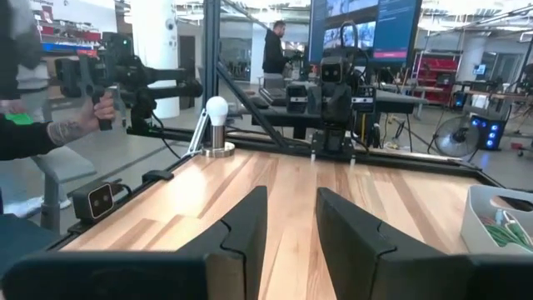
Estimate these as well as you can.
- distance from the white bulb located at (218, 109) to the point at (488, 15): 5.87 m
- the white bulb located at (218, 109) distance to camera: 0.72 m
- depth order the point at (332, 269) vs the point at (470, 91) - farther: the point at (470, 91)
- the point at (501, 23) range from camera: 4.53 m
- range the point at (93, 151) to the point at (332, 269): 3.41 m
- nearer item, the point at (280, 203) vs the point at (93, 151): the point at (280, 203)
